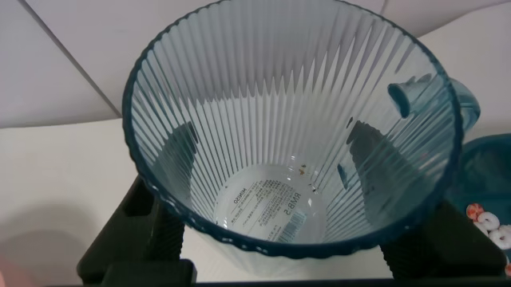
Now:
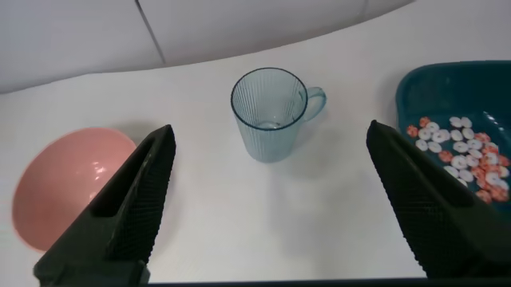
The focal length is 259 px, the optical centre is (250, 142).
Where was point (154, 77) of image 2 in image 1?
[93, 134]
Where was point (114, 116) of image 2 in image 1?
[30, 193]
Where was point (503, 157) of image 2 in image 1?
out of view
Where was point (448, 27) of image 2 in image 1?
[486, 61]
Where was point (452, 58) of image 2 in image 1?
[499, 105]
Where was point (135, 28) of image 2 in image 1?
[61, 71]
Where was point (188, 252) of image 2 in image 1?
out of view
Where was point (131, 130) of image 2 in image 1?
[49, 216]
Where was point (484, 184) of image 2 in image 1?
out of view
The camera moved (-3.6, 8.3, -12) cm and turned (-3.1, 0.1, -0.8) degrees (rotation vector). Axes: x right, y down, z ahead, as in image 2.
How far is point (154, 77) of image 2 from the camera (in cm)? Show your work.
Same point in image 1: (93, 134)
Lens distortion: small
Without the rotation = (93, 134) rotated by (3.1, -0.1, 0.8) degrees = (92, 118)
Parallax in x = 92 - 154 = -62 px
Pixels from centre = 92 - 250 = -158 px
Depth = (focal length · move right - pixels from centre · move ahead) / parallax = (259 · (-3.6) - (-158) · (-12)) / (-62) = (-932.4 - 1896) / (-62) = -2828.4 / (-62) = 45.6 cm
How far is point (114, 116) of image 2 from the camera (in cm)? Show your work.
Same point in image 1: (30, 193)
Lens distortion: small
Without the rotation = (30, 193) rotated by (3.1, -0.1, 0.8) degrees = (31, 176)
Parallax in x = 31 - 114 = -83 px
Pixels from centre = 31 - 250 = -219 px
Depth = (focal length · move right - pixels from centre · move ahead) / parallax = (259 · (-3.6) - (-219) · (-12)) / (-83) = (-932.4 - 2628) / (-83) = -3560.4 / (-83) = 42.9 cm
